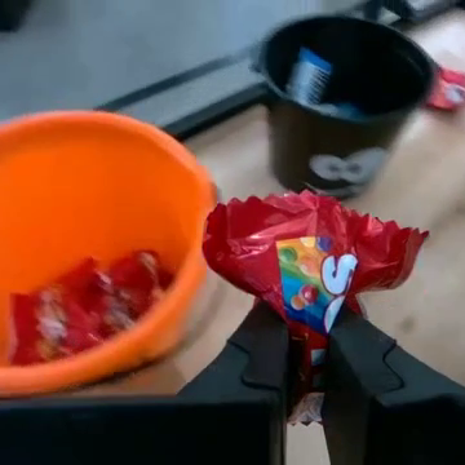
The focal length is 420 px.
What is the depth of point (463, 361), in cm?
32.4
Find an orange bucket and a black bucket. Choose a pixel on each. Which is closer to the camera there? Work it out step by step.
Orange bucket: pixel (67, 186), depth ≈ 28.4 cm
Black bucket: pixel (328, 146), depth ≈ 32.8 cm
Comparison: 28.4 < 32.8
Closer: orange bucket
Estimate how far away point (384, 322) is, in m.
0.34
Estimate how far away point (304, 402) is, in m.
0.09
